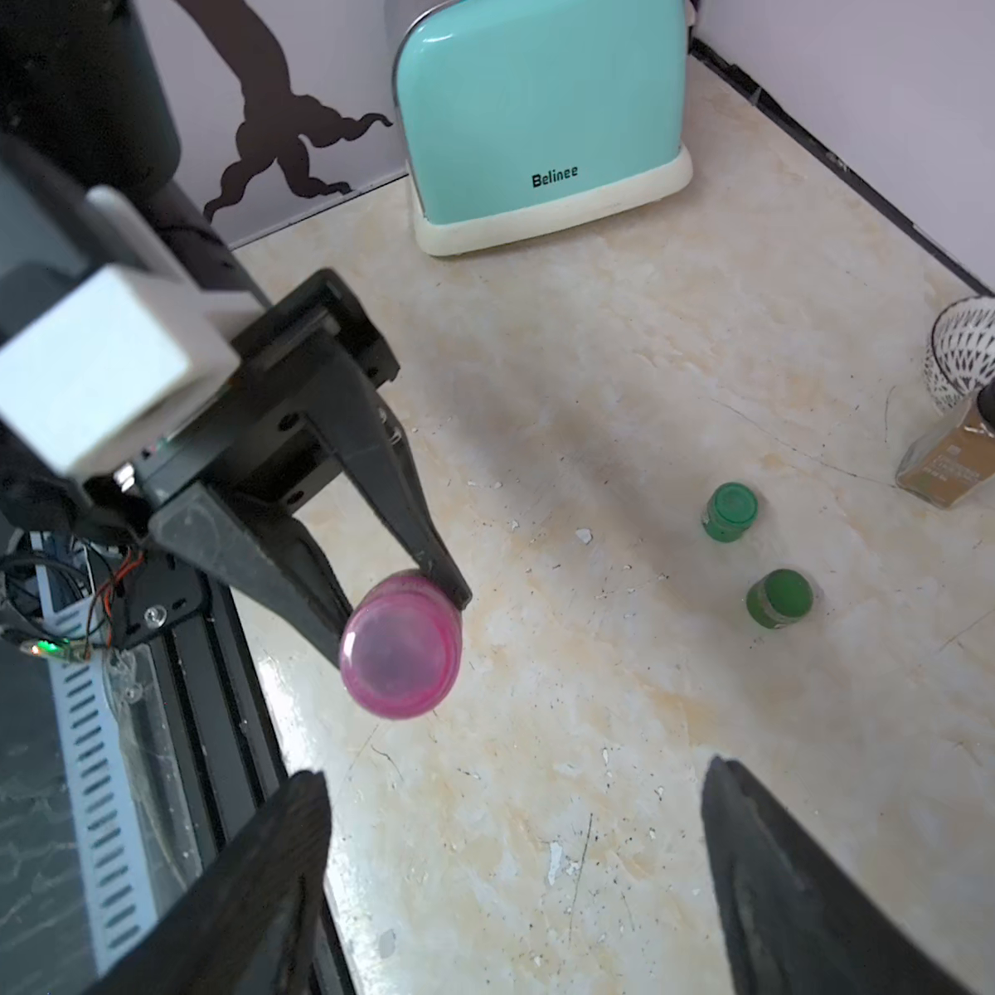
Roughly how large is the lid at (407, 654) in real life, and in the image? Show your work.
True span ≈ 3.4 cm
Endpoints: (358, 605), (447, 694)
Span in the image = √((447 − 358)² + (694 − 605)²) = 126 px
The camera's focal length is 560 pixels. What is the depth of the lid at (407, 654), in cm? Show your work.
Depth = focal length × true span ÷ span in the image = 560 × 3.4 ÷ 126 = 15.1 cm
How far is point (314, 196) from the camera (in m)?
0.68
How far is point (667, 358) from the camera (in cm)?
50.8
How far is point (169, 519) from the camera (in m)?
0.16
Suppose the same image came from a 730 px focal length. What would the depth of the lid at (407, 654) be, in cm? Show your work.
Depth = focal length × true span ÷ span in the image = 730 × 3.4 ÷ 126 = 19.7 cm
